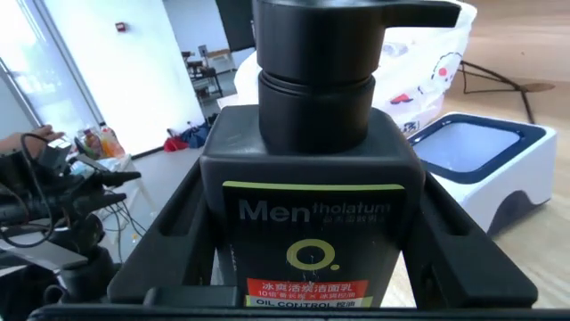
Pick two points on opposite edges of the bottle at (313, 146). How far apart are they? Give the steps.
Real size ≈ 6.3 cm
Edges: (214, 126), (421, 169)
Apparent size = sqrt((421 - 214)^2 + (169 - 126)^2) = 211 px
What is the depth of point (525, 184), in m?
0.217
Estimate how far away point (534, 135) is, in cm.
22.1
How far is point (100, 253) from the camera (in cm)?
56.0
